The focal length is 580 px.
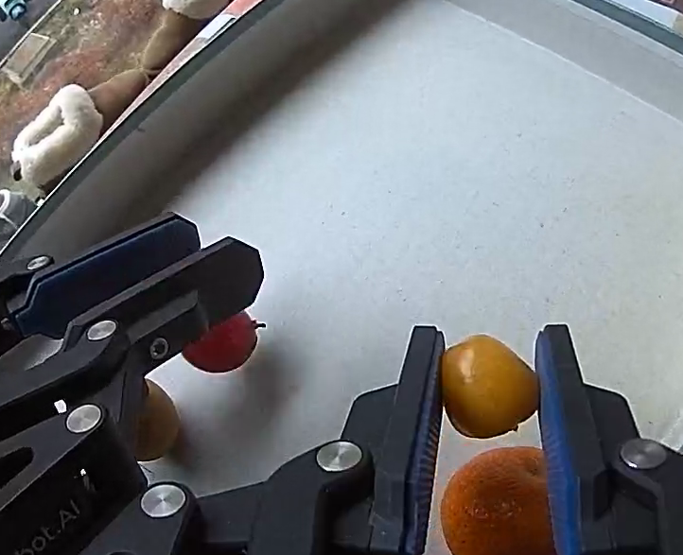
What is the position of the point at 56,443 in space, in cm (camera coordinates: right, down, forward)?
(-4.9, 2.8, 8.7)

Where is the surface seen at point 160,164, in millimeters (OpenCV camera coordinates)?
(-76, -43, 228)

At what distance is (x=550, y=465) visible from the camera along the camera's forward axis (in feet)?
0.28

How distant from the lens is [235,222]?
0.687 feet

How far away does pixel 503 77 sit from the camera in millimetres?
202

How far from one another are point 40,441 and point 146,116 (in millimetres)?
152

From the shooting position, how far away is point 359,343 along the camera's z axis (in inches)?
6.93

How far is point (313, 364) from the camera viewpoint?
17.8 cm

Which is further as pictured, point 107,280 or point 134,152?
point 134,152

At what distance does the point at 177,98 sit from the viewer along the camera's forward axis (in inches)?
8.45

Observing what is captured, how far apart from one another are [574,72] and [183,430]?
18.7 cm

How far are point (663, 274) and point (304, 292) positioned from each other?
4.43 inches

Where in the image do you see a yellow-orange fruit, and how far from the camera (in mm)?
(489, 387), 105 mm

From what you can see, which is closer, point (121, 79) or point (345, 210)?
point (345, 210)

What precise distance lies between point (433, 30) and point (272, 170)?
88mm

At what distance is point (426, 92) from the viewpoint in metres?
0.21

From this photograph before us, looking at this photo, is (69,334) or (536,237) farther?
(536,237)

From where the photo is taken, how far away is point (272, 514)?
0.07 metres
